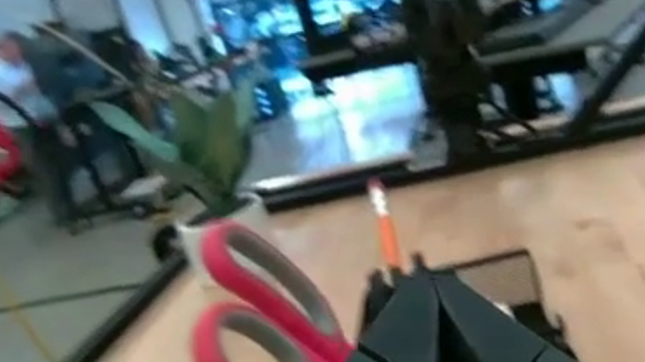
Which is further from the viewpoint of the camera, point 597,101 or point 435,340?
point 597,101

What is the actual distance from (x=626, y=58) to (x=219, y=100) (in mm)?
478

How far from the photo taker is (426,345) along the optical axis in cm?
7.4

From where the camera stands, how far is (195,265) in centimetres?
65.0

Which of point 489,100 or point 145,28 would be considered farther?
point 145,28

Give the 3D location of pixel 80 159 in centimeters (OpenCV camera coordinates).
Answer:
(-166.7, -14.8, 409.3)

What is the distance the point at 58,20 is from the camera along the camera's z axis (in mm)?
4123

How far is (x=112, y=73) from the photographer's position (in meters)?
4.170

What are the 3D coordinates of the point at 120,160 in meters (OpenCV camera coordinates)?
(-1.439, -0.140, 4.217)

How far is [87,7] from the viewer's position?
13.763 ft

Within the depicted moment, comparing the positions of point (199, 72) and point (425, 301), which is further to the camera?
point (199, 72)

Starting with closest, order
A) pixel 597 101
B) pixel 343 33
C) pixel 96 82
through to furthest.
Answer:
pixel 597 101 → pixel 343 33 → pixel 96 82

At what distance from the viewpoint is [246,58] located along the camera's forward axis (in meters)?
4.535

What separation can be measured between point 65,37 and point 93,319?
227.4 centimetres

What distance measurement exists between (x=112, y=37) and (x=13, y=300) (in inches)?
77.57

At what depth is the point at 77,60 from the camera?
13.364 ft

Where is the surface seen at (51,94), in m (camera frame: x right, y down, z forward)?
(-1.811, -0.576, 3.983)

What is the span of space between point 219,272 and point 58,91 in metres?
4.226

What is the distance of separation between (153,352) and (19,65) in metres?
3.937

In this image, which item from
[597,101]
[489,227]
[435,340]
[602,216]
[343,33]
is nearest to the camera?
[435,340]

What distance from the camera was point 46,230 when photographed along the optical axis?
449.9 centimetres

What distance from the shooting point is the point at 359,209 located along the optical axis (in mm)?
742
